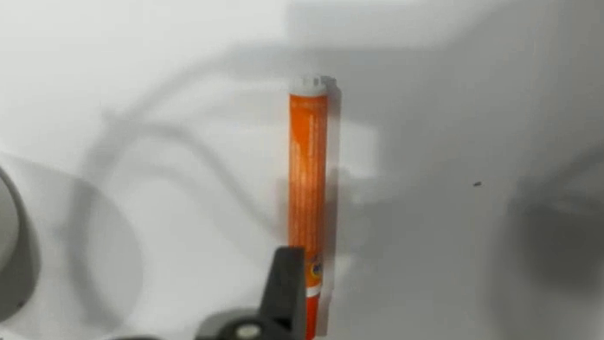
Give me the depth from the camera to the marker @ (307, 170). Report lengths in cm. Roughly 28.0cm.
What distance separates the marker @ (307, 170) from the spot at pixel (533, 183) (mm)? It comes to 105mm.
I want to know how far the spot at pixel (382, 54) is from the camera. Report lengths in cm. About 27.4cm from the camera.
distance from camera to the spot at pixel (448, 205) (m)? Somewhere near 0.294m.
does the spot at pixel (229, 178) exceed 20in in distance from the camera no
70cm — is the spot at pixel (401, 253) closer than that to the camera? yes
